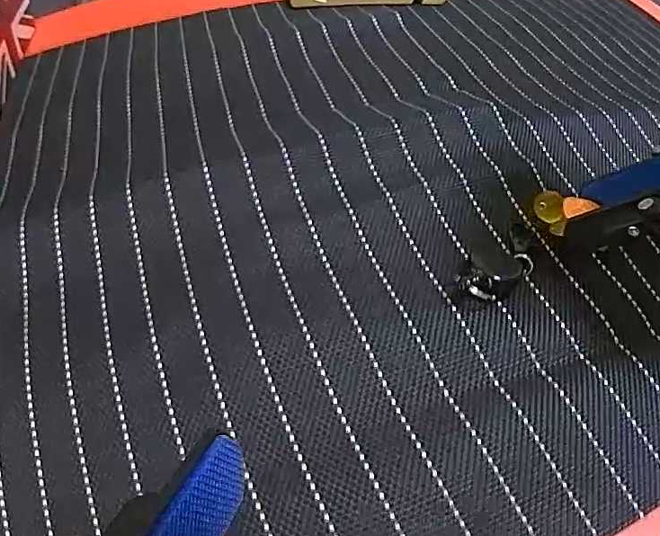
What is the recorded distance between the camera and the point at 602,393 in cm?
19.5

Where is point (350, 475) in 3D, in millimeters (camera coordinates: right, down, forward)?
(5, 71, 181)

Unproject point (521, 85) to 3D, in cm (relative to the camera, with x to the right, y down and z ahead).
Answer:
(12.2, -12.3, 33.9)

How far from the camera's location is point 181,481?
9.5 cm

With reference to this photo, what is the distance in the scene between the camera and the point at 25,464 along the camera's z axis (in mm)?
183

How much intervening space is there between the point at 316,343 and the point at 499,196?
0.12 metres

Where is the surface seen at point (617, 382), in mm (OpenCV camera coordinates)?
(114, 47, 198)

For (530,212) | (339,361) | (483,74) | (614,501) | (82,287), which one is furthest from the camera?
(483,74)

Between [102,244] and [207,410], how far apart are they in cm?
10.1

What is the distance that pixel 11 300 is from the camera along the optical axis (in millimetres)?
230

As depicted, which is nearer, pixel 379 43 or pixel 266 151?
pixel 266 151

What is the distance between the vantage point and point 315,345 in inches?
8.46

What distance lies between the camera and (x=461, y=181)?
271 millimetres

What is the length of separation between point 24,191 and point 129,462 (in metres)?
0.17

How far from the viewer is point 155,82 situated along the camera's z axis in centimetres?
33.9

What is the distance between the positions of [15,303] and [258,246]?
0.12 metres

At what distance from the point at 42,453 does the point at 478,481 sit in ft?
0.54

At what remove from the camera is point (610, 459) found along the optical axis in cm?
17.7

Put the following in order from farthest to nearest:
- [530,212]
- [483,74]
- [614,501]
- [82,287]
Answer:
1. [483,74]
2. [530,212]
3. [82,287]
4. [614,501]

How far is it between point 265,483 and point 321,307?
76 millimetres

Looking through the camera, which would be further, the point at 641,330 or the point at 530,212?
the point at 530,212

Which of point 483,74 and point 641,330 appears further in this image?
point 483,74

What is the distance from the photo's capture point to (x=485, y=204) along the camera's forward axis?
26.4 cm
